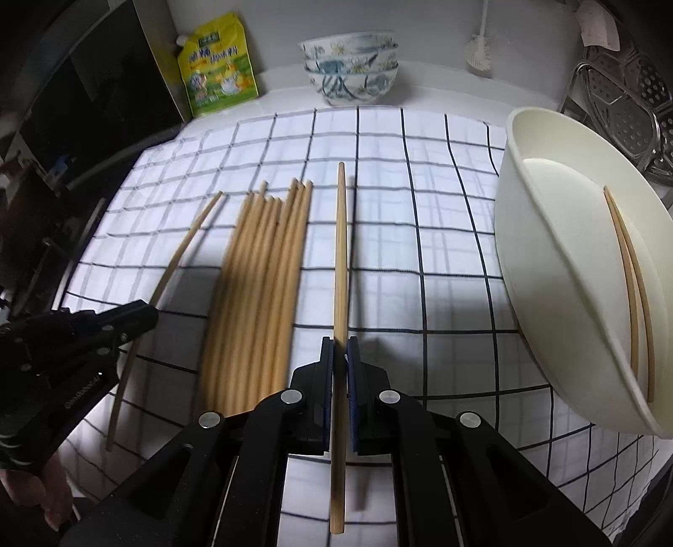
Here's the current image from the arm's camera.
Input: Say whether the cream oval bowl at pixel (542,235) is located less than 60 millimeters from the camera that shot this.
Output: Nope
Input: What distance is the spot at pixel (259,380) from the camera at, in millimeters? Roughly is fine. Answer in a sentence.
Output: The estimated depth of the spot at pixel (259,380) from the camera is 140 millimeters.
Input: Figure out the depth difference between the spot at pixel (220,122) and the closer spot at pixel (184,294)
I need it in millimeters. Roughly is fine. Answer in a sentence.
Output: Taking the spot at pixel (184,294) as the reference, the spot at pixel (220,122) is farther away by 132 millimeters.
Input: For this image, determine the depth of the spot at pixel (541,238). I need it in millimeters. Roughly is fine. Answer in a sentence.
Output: From the viewpoint of this photo, the spot at pixel (541,238) is 89 millimeters away.
